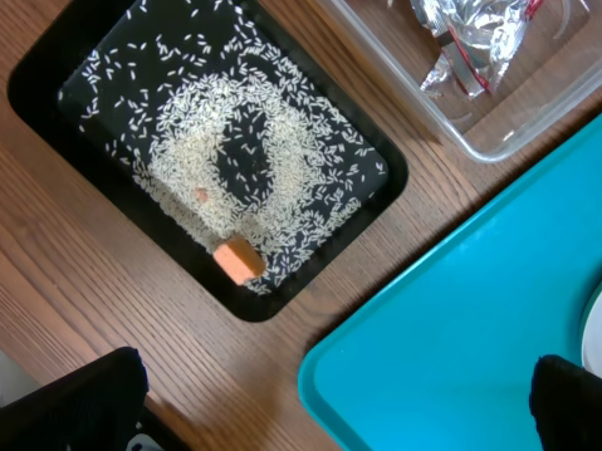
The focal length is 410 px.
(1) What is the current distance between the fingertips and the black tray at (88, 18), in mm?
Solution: ~343 millimeters.
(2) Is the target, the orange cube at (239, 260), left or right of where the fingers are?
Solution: Left.
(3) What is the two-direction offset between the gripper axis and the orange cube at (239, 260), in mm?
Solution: Left by 79 millimeters, then down by 95 millimeters.
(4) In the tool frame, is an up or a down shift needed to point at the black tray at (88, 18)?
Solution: Up.
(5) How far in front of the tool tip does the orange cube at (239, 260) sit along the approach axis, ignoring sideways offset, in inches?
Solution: ~8.1 inches.
